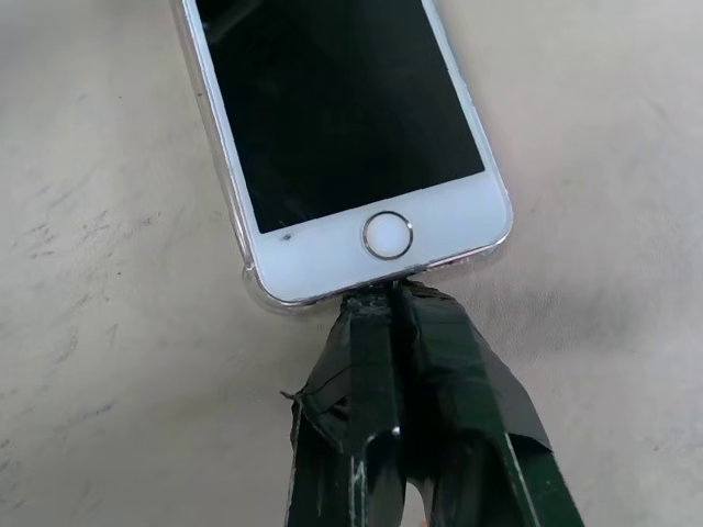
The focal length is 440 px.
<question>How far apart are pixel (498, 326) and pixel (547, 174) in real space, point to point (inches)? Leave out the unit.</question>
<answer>1.6</answer>
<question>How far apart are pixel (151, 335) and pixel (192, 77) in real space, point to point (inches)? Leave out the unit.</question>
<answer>2.4</answer>
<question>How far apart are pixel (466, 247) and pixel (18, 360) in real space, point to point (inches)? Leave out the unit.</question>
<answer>4.0</answer>
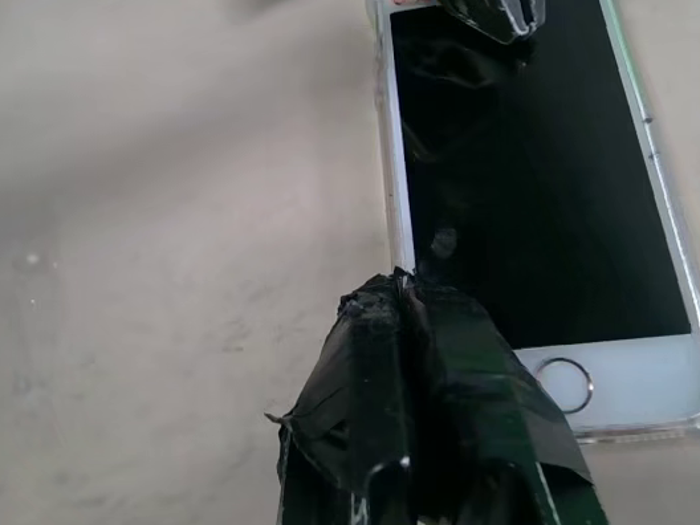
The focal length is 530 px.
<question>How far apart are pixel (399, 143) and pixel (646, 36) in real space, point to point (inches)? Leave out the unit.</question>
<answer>2.6</answer>
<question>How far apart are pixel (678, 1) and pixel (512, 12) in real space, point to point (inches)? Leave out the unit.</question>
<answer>1.9</answer>
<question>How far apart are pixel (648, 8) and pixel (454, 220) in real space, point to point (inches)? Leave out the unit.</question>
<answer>3.0</answer>
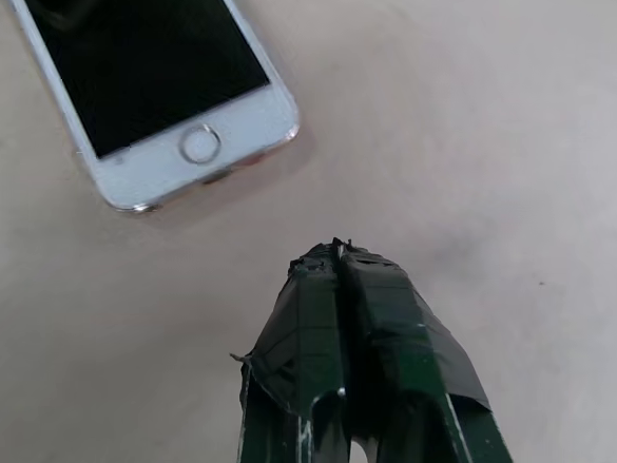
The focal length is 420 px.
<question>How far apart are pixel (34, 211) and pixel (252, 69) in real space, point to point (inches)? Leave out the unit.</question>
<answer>2.9</answer>
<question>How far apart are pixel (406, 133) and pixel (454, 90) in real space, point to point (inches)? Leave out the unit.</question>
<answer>1.0</answer>
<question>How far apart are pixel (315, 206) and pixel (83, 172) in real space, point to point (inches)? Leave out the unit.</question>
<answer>2.6</answer>
